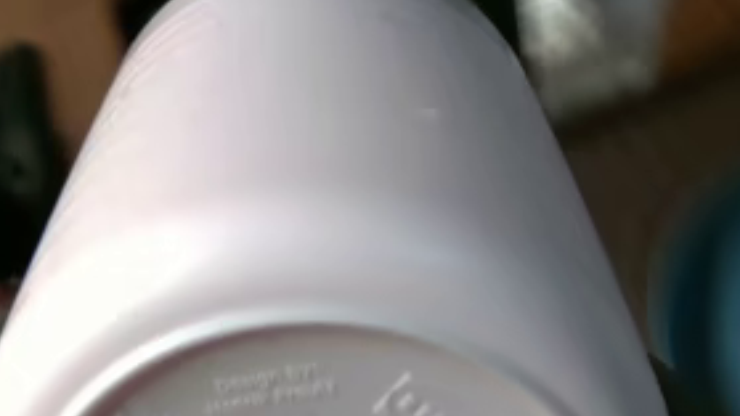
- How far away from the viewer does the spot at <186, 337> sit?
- The camera is 6.4 centimeters from the spot at <186, 337>.
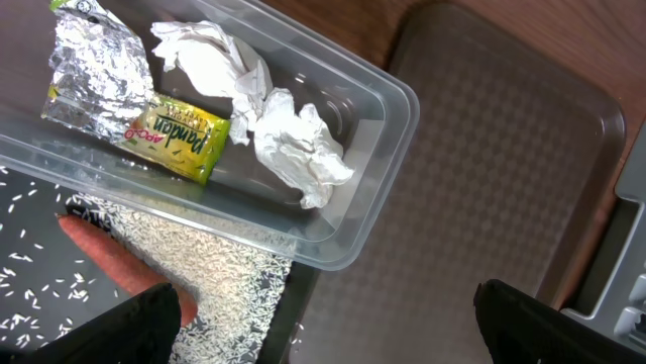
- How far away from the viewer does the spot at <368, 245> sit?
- The camera is 32.9 centimeters from the spot at <368, 245>.
